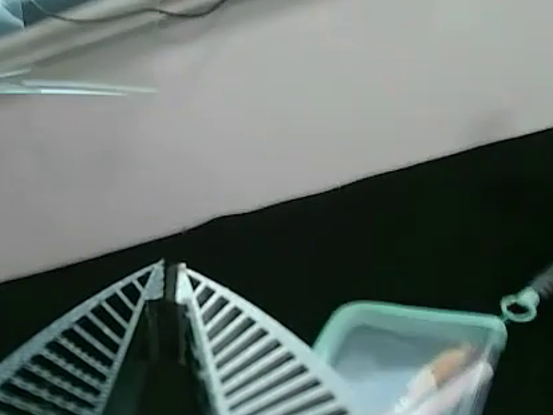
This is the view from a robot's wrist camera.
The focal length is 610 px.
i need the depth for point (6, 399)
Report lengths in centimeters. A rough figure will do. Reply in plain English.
The distance between the lens and point (6, 399) is 9 cm.
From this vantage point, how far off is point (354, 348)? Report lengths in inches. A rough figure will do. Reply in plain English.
Along the camera's viewing axis, point (354, 348) is 19 in out.
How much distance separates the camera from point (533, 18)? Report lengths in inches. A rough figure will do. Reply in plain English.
Measured from the camera, point (533, 18) is 24 in away.
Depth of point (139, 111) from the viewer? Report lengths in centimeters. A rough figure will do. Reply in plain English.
Seen from the camera, point (139, 111) lies at a depth of 60 cm.
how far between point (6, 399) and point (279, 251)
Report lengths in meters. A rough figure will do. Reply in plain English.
From point (6, 399) to point (279, 251) it is 0.50 m.
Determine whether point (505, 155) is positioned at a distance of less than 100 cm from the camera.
yep
